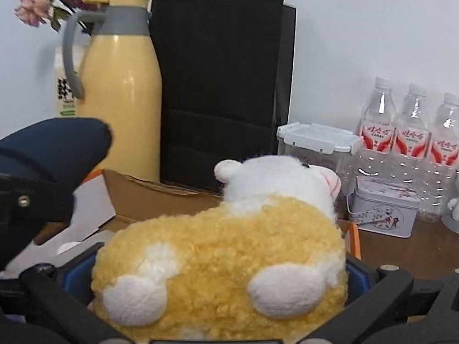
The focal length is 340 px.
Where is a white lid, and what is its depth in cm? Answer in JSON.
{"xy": [320, 138], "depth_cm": 48.5}
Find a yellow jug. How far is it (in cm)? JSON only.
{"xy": [118, 84], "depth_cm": 46.3}
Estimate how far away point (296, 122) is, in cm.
57.4
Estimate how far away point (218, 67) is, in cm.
53.8
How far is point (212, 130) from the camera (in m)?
0.567
